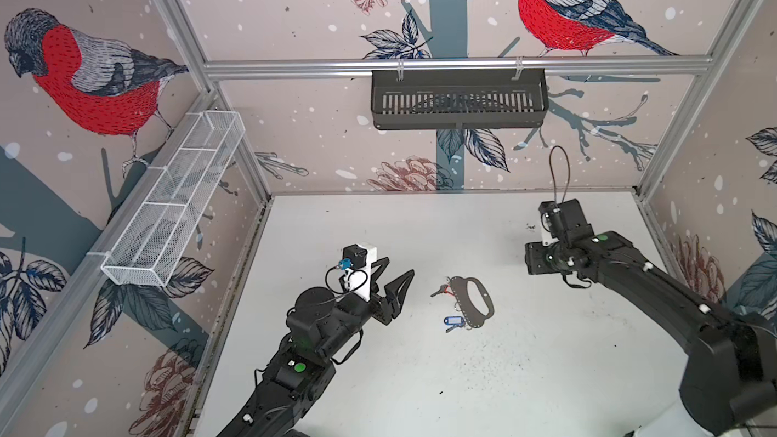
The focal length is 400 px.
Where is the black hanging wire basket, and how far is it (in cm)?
(431, 99), 110.7 cm
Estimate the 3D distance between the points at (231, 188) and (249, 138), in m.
0.154
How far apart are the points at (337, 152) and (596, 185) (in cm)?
81.8
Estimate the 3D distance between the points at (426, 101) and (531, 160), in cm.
37.1
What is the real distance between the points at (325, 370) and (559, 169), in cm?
93.9
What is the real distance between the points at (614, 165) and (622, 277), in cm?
74.6
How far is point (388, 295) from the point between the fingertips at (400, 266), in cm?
8.4
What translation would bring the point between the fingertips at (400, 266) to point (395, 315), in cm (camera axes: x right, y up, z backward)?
-0.4, -7.8, 5.5
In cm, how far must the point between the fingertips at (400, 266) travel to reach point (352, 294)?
11.1
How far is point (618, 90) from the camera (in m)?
1.039
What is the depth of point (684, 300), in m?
0.508
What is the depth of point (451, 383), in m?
0.870
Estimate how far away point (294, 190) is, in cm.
129.5
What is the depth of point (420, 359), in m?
0.906
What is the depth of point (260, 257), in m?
1.110
